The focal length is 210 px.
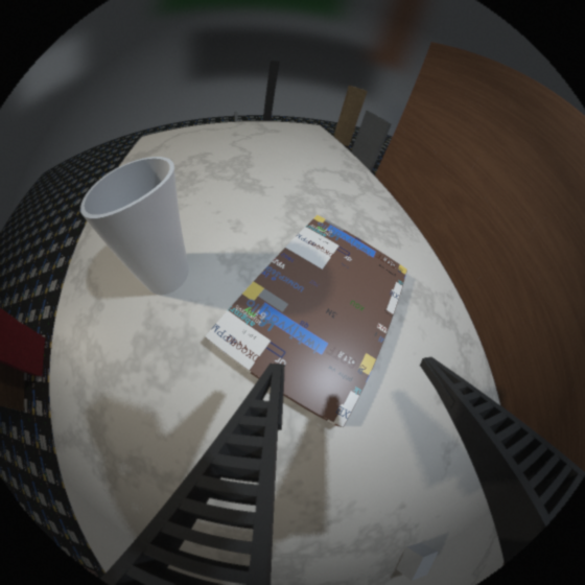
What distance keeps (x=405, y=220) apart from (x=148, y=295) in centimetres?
36.9

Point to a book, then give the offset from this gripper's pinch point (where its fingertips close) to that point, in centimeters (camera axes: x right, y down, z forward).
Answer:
(316, 318), offset (-1.1, -1.2, 8.6)

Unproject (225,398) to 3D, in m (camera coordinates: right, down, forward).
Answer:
(-0.052, 0.082, 0.146)

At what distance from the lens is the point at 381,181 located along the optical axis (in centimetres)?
71.6

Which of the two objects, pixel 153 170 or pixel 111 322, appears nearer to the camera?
pixel 153 170

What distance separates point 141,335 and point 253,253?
0.138m

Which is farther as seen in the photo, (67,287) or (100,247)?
(100,247)

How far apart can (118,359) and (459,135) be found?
0.808 metres

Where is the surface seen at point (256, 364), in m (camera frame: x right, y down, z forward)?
(-0.026, 0.052, 0.148)

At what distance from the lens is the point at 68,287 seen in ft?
0.515

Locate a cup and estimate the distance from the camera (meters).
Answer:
(141, 221), 0.101 meters

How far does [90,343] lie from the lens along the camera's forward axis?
139 millimetres

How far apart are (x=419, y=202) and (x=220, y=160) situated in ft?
1.974

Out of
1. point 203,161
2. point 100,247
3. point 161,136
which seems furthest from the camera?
point 161,136

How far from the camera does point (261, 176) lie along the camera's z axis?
0.299 m

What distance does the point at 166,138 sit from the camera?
1.193 ft

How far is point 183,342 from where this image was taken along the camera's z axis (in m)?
0.162

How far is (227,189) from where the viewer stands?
0.270m

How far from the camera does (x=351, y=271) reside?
206 mm
